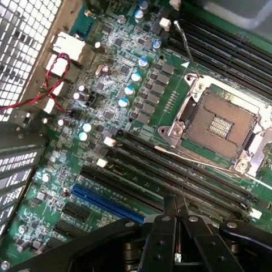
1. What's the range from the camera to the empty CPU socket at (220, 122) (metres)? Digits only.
0.213
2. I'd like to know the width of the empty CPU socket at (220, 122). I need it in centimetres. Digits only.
5.6
